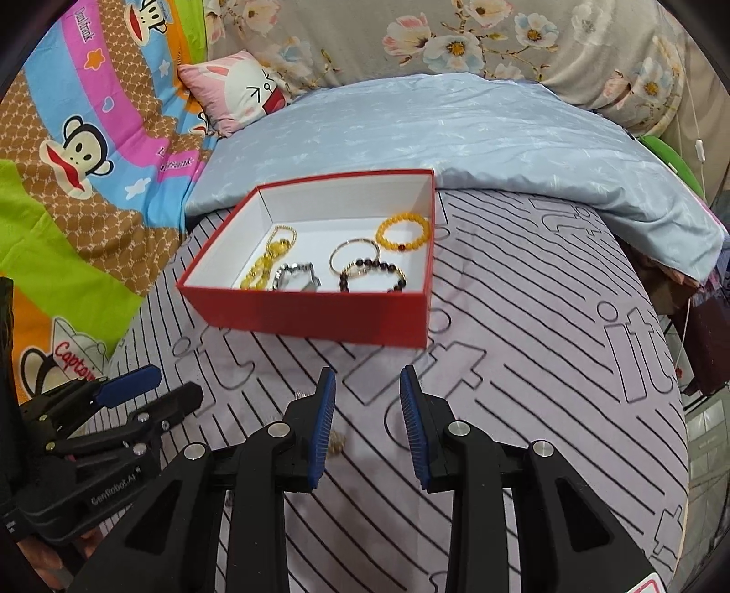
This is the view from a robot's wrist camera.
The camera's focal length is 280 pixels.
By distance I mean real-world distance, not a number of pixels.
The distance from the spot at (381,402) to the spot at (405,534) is 99 millimeters.
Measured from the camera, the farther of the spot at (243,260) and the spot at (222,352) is the spot at (243,260).
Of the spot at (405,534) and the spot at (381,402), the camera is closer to the spot at (405,534).
